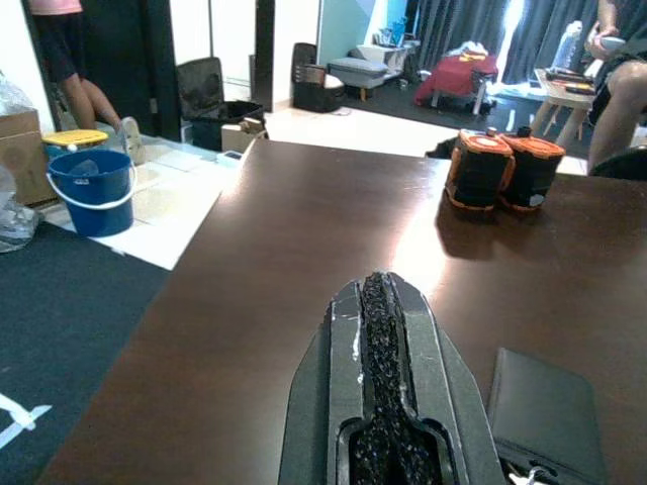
The estimated depth of point (x=565, y=410) from the camera is 10.9 inches.
The direct distance between point (x=565, y=410) and point (x=575, y=355) works out to 2.8 inches.
Measured from the camera, point (x=561, y=367) is 12.5 inches away.
From where the picture was taken, point (x=457, y=365) is about 3.0 inches away.
